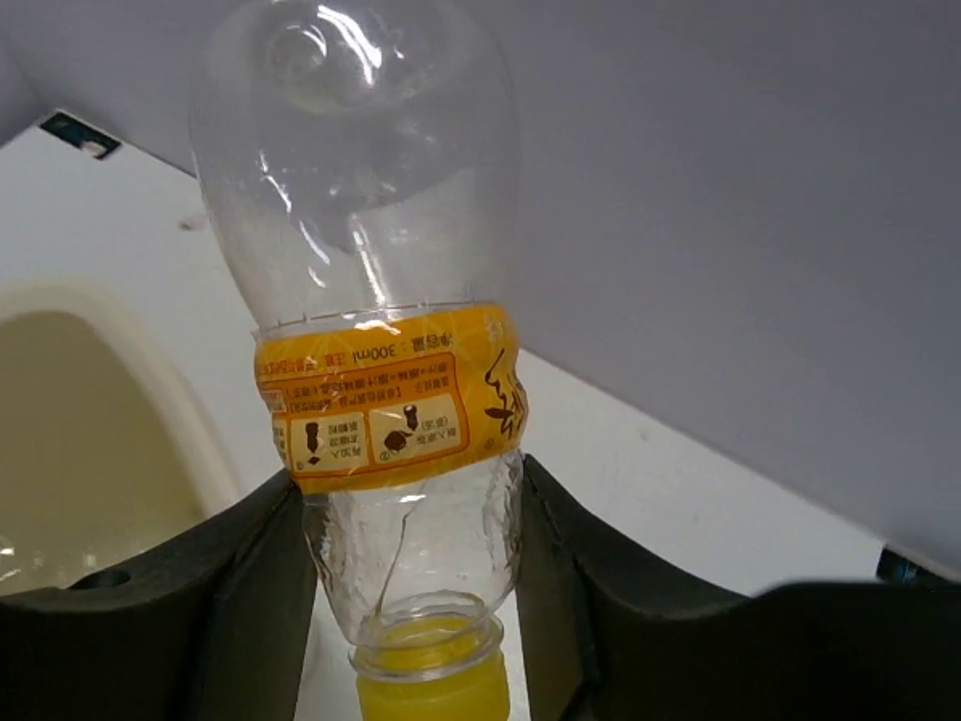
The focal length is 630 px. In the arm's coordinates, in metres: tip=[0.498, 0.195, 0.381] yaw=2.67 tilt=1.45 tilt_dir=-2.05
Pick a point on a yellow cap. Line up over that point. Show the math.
Yellow cap: at (437, 720)
Going straight down, the gripper lands at: (419, 466)
Error right in the image ~ 0.004 m
Error up in the image ~ -0.055 m
Image right, in the arm's axes = (cos(yaw), sin(yaw)) = (cos(2.67), sin(2.67)) = (-0.891, 0.454)
Image up, in the arm's axes = (-sin(yaw), cos(yaw)) = (-0.454, -0.891)
Move = error right * image right + error up * image up = 0.004 * (-0.891, 0.454) + (-0.055) * (-0.454, -0.891) = (0.021, 0.051) m
Goal = tip + move = (0.498, 0.195) + (0.021, 0.051) = (0.519, 0.246) m
Distance to move = sqrt(0.021**2 + 0.051**2) = 0.055 m
Lined up before the move (within 0.02 m)? 0.055 >= 0.02, so no
